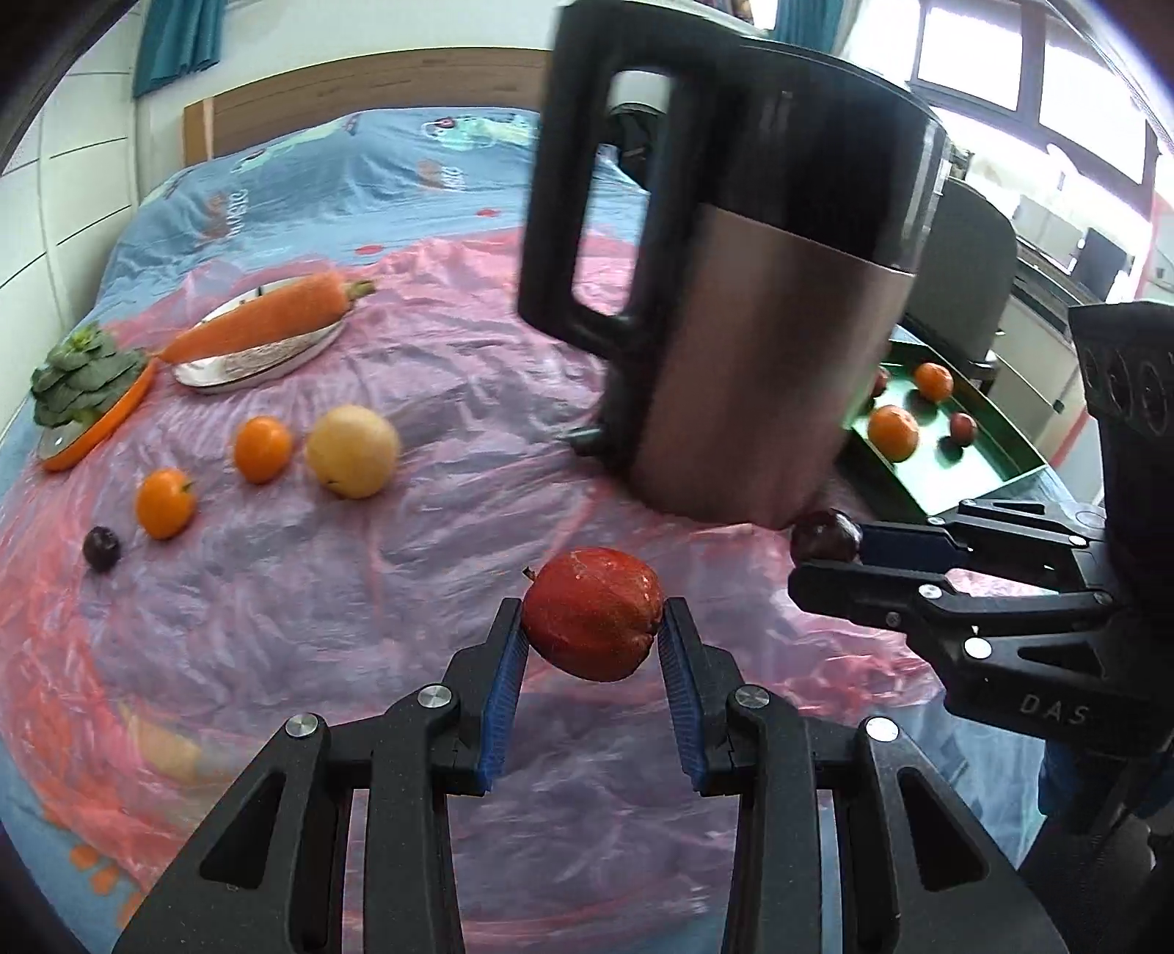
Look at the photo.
[request] Toward the small red apple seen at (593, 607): must the green tray seen at (943, 475) shift left or right in the frame?
[reply] left
[request] To get the orange seen at (263, 448) over to the small red apple, would it have to go right or left in the image?
[reply] right
[request] Is the small red apple slimmer than 15 millimeters?
[reply] No.
[request] If the small red apple is the reference, is the green tray seen at (943, 475) closer to the camera or farther away?
[reply] farther
[request] If the robot picked up the orange seen at (263, 448) and set it down at the small red apple, would the object move farther from the camera or closer to the camera?
[reply] closer
